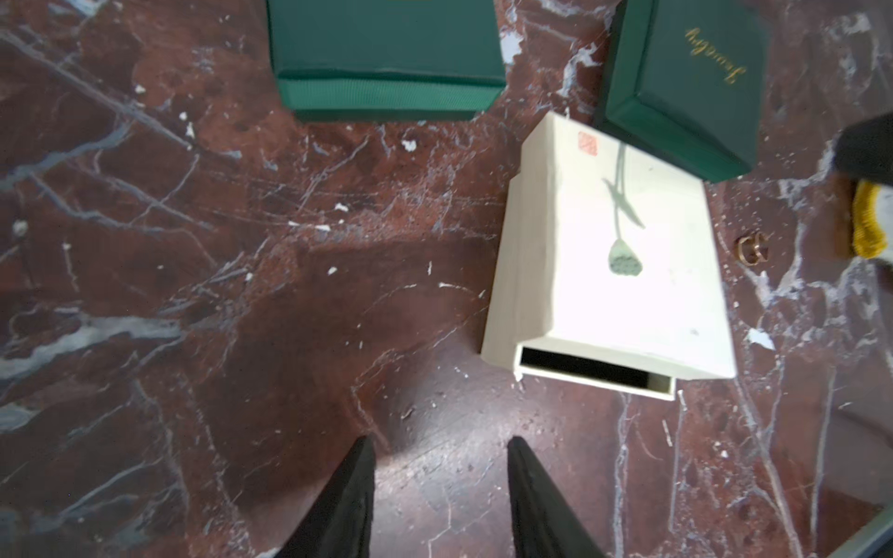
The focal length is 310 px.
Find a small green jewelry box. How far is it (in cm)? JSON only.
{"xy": [364, 59], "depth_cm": 10.7}
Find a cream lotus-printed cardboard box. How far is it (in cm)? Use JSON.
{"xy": [609, 303], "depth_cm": 11.1}
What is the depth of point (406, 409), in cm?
13.8
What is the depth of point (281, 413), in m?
0.12
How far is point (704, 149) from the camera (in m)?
0.16
